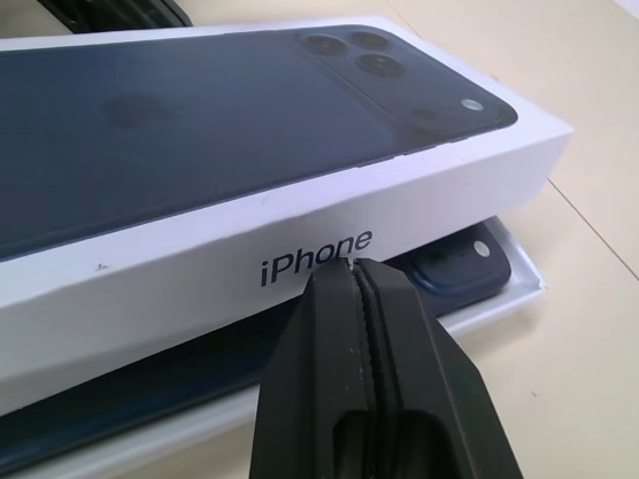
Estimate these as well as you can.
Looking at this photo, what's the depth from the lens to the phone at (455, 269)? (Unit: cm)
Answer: 12.7 cm
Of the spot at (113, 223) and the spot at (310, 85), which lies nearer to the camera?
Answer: the spot at (113, 223)
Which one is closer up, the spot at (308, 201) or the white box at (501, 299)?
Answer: the spot at (308, 201)
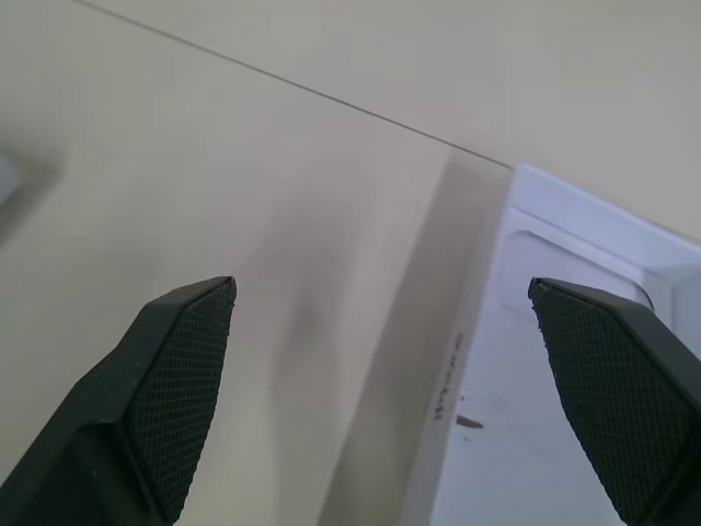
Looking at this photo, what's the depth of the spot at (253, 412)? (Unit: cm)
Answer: 12.5 cm
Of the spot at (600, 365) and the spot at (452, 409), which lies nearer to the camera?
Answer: the spot at (600, 365)
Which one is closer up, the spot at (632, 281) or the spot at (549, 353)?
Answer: the spot at (549, 353)
